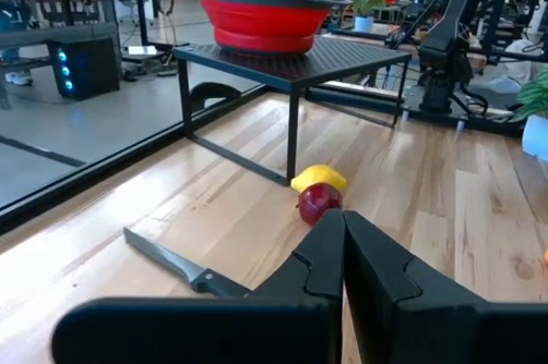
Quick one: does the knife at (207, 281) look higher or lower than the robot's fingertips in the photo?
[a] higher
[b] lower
b
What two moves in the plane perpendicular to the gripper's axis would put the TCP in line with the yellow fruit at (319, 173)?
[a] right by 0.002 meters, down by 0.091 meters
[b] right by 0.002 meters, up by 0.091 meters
a
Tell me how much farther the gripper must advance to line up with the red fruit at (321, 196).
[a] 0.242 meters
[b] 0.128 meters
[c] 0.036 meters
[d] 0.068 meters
a
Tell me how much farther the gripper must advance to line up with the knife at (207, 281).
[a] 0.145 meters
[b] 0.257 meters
a
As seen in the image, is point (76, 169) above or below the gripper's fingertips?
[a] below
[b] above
b
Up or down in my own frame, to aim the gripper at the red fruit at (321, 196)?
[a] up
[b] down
b
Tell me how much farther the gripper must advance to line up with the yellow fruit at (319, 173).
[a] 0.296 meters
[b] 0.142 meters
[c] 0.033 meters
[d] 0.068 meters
a
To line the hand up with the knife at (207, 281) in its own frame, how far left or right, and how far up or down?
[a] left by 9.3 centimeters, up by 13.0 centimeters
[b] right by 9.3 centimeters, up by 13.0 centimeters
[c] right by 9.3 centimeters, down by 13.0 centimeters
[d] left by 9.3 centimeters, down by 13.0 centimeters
d
